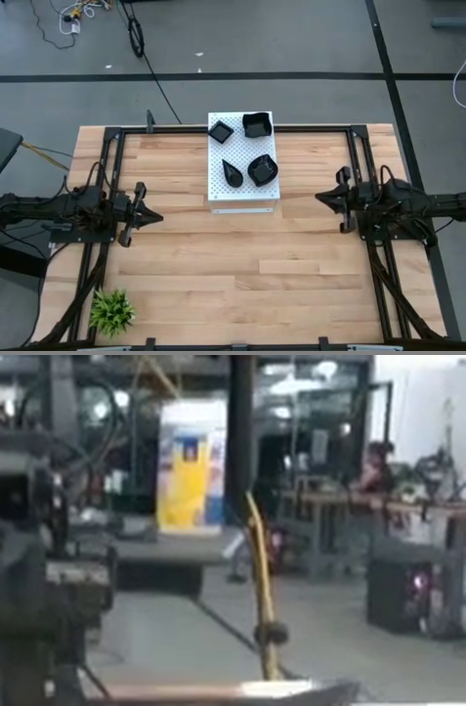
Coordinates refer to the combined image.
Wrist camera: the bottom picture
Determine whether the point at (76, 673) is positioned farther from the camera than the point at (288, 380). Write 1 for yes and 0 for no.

0

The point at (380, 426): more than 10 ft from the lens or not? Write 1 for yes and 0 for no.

1

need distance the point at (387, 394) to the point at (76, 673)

18.3 ft.

